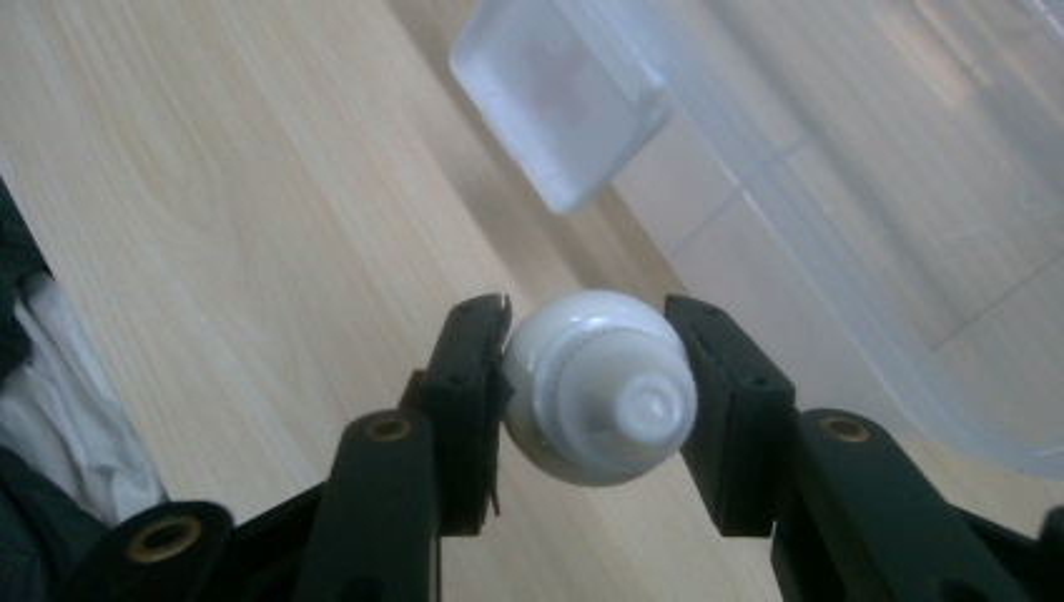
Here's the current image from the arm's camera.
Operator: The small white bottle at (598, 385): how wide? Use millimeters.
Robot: I'd estimate 26 mm.
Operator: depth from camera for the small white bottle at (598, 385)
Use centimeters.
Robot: Around 7 cm.
